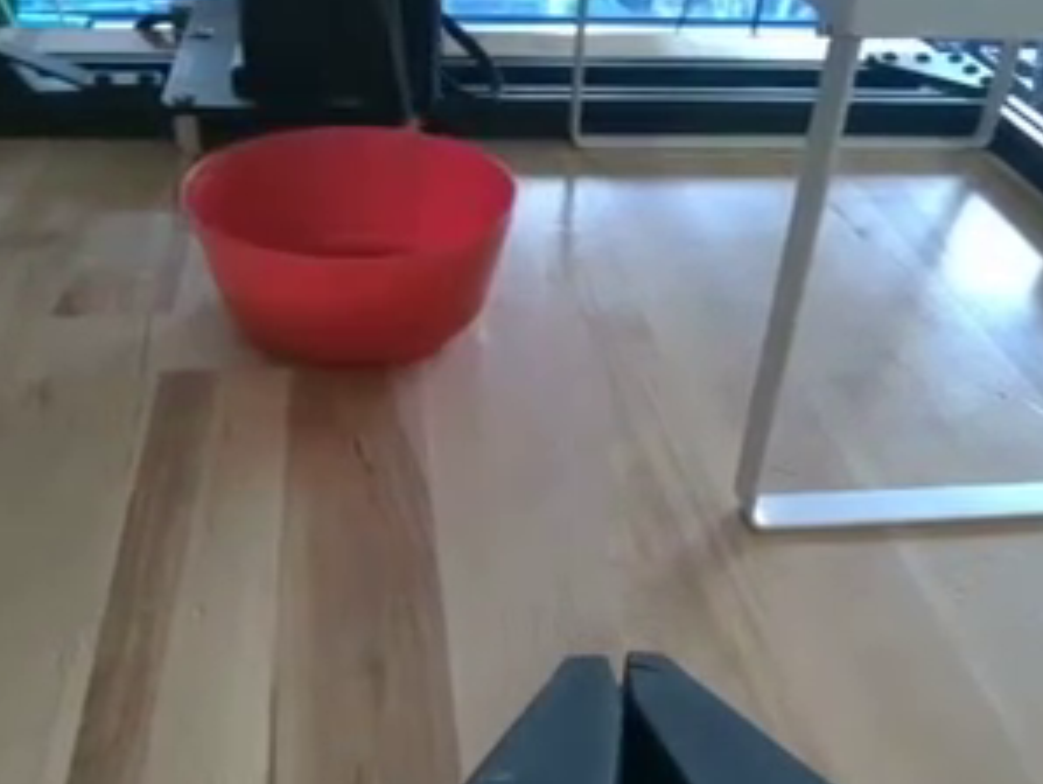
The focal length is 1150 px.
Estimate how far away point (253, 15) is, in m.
0.531
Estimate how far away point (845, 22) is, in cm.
24.8
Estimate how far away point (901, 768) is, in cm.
26.7
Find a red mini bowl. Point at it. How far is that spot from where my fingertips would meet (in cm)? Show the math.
Where the fingertips would meet: pixel (629, 701), depth: about 10.9 cm
Red mini bowl: pixel (351, 218), depth: about 44.0 cm
Forward = object depth - fingertip depth = 44.0 - 10.9 = 33.1 cm
Right of the fingertips: about -7.5 cm
Down from the fingertips: about -13.0 cm
Distance = sqrt(forward^2 + right^2 + down^2) = sqrt(33.1^2 + (-7.5)^2 + (-13.0)^2) = 36.3 cm
